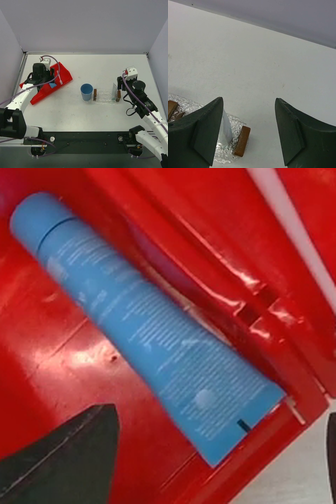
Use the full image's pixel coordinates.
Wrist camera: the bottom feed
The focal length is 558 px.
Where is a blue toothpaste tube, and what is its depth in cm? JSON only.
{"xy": [143, 329], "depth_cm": 24.5}
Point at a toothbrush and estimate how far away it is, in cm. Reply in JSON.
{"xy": [284, 209], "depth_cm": 25.5}
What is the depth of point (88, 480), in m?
0.12
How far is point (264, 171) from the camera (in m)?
0.26
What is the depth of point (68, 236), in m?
0.25
